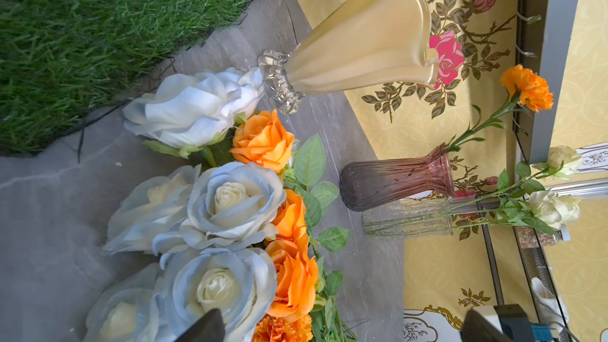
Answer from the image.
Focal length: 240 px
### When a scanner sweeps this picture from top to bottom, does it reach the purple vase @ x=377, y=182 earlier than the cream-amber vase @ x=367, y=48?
no

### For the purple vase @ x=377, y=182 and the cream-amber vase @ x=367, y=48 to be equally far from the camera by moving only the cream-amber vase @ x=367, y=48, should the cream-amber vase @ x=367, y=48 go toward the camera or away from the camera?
away from the camera

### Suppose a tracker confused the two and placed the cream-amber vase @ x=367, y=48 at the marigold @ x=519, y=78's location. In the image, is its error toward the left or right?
right

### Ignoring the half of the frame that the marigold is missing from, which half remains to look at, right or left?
right

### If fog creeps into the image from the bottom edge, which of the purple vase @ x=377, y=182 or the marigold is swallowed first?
the purple vase

